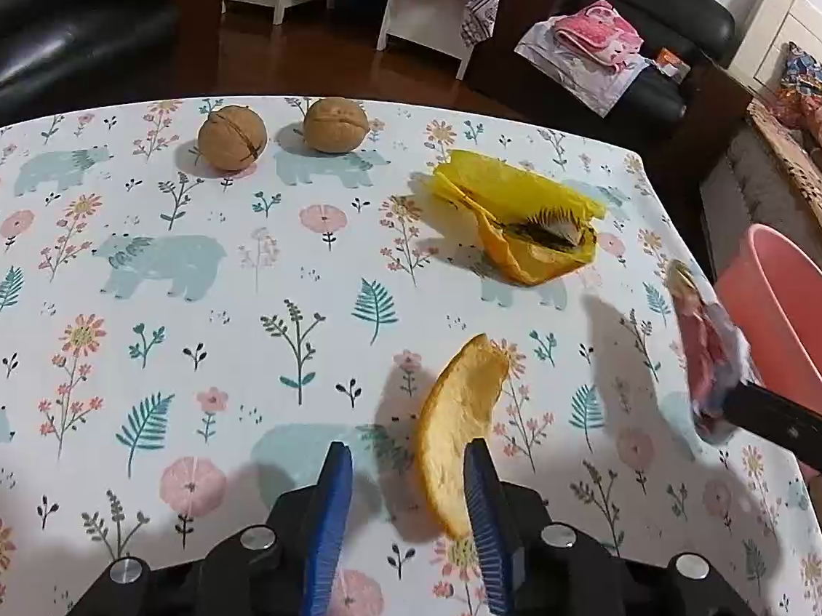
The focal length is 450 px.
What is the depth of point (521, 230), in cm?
21.0
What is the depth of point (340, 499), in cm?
10.4
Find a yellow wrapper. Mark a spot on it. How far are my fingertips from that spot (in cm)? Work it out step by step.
Where the fingertips would meet: pixel (409, 458), depth: about 13.1 cm
Yellow wrapper: pixel (505, 195), depth: about 20.7 cm
Ahead = object depth - fingertip depth = 20.7 - 13.1 = 7.6 cm
Right of the fingertips: about 4.7 cm
Down from the fingertips: about -10.6 cm
Distance = sqrt(ahead^2 + right^2 + down^2) = sqrt(7.6^2 + 4.7^2 + (-10.6)^2) = 13.9 cm
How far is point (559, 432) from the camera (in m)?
0.179
